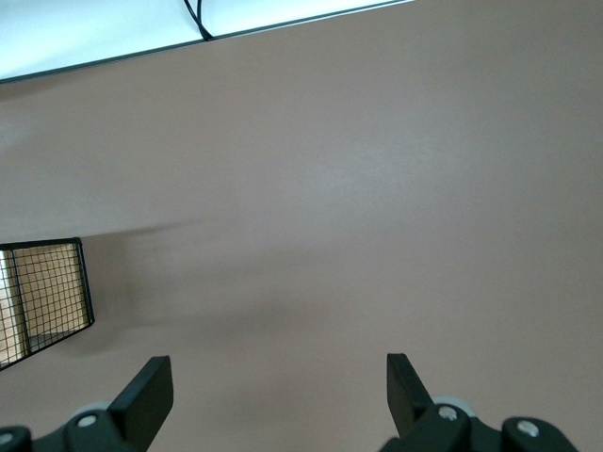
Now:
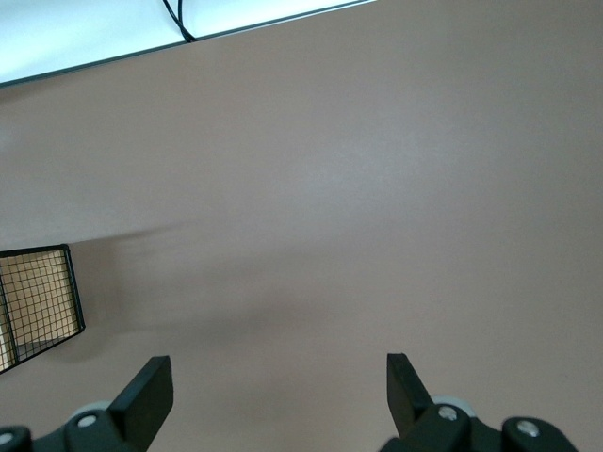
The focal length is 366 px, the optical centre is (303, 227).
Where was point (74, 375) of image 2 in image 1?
[83, 368]
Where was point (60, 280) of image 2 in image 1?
[72, 273]
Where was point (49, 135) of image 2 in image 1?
[65, 128]
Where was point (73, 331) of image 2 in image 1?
[82, 325]
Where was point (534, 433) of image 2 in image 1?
on the gripper
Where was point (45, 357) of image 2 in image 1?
[56, 349]
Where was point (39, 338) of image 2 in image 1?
[50, 330]
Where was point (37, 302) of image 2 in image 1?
[49, 294]
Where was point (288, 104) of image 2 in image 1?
[304, 104]
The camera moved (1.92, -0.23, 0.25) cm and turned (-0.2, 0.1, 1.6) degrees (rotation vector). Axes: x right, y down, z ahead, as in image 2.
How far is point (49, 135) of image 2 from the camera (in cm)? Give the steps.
Match in image 1: (65, 128)
Lens distortion: small
Without the rotation = (65, 128) rotated by (0.2, -0.1, -1.6) degrees = (61, 133)
Shift in x = 61 - 49 = 12 px
Pixels from centre = 61 - 303 = -242 px
Depth = (focal length * move right - pixels from centre * move ahead) / shift = (366 * 1.92 - (-242) * 0.25) / 12 = (702.72 - (-60.5)) / 12 = 763.22 / 12 = 63.6 cm
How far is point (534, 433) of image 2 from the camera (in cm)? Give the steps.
Match in image 1: it moves with the camera, so can't triangulate
Depth by eye ≈ 9.2 cm
